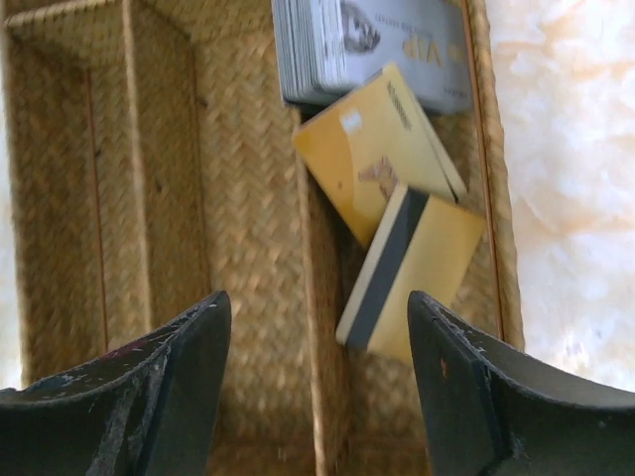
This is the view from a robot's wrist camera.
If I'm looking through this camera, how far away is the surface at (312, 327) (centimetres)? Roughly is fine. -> From where the picture was taken, the surface at (312, 327) is about 19 centimetres away.
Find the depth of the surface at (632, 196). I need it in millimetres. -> The range from the camera to the surface at (632, 196) is 204 millimetres.
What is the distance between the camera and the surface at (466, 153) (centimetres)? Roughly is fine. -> From where the picture was taken, the surface at (466, 153) is about 23 centimetres away.
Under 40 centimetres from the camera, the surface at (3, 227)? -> yes
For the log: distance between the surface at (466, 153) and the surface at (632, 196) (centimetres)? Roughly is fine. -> The surface at (466, 153) and the surface at (632, 196) sit about 8 centimetres from each other.
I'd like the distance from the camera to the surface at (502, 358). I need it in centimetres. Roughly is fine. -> From the viewpoint of this photo, the surface at (502, 358) is 9 centimetres away.
